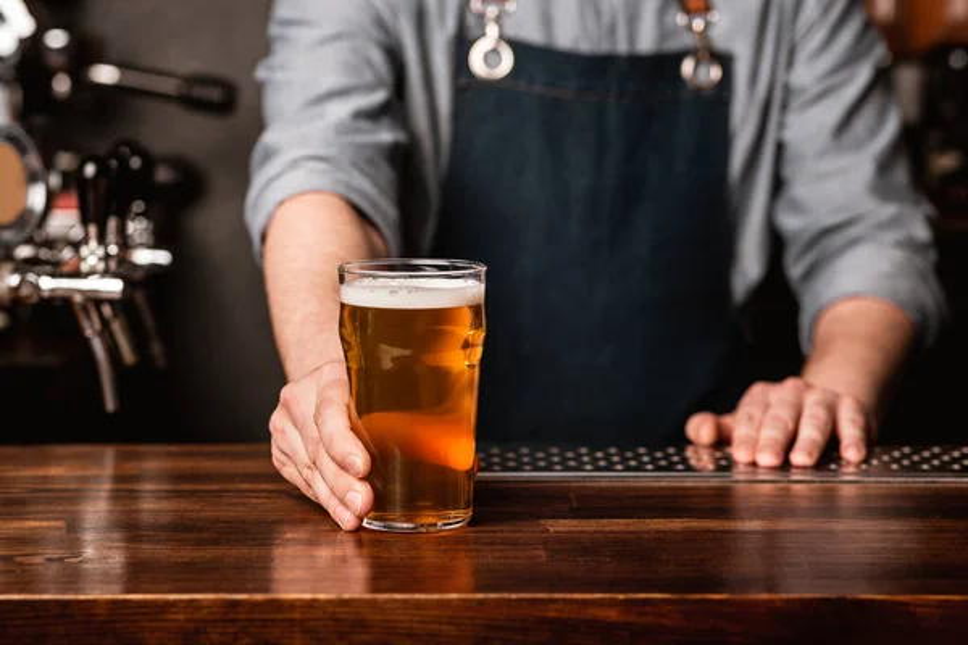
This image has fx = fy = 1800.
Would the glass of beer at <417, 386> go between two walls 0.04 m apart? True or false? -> false
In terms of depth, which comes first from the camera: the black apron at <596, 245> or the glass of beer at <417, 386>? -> the glass of beer
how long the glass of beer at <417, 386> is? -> ~0.15 m
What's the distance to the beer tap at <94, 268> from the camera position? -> ~1.30 m
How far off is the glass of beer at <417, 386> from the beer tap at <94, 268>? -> ~0.40 m
